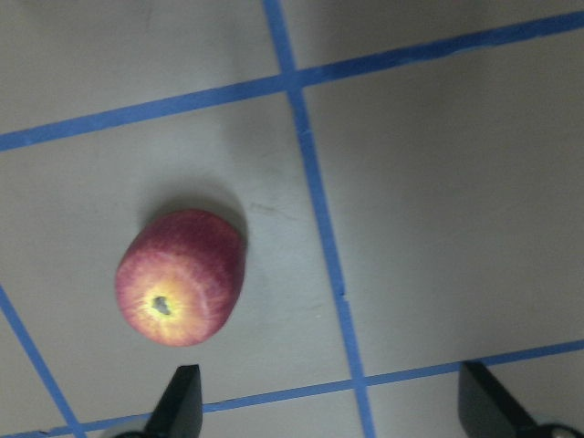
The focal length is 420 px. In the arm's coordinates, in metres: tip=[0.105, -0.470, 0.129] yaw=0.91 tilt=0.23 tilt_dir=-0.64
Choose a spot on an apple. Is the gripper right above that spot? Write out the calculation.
Apple: pixel (179, 274)
Going straight down, the gripper lands at: (312, 236)
Offset right in the image ~ -0.075 m
Offset up in the image ~ 0.004 m
Image right, in the arm's axes = (cos(yaw), sin(yaw)) = (cos(0.91), sin(0.91)) = (0.614, 0.790)
Image up, in the arm's axes = (-sin(yaw), cos(yaw)) = (-0.790, 0.614)
Move = offset right * image right + offset up * image up = -0.075 * (0.614, 0.790) + 0.004 * (-0.790, 0.614) = (-0.049, -0.057) m
Goal = tip + move = (0.105, -0.470) + (-0.049, -0.057) = (0.056, -0.527) m
Distance to move = sqrt((-0.049)**2 + (-0.057)**2) = 0.075 m
Lined up (within 0.02 m)? 0.075 >= 0.02, so no
